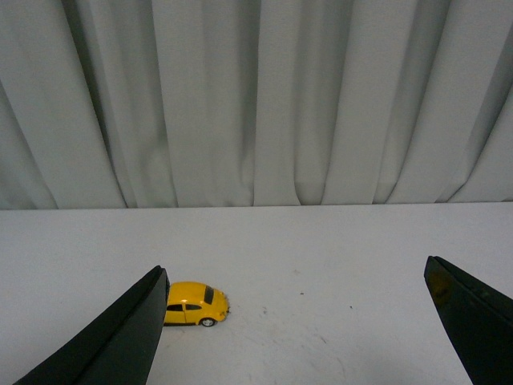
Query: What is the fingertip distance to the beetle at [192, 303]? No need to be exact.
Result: Around 10 inches
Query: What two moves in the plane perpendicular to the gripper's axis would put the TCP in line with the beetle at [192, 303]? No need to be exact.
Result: Left: 3 inches and down: 8 inches
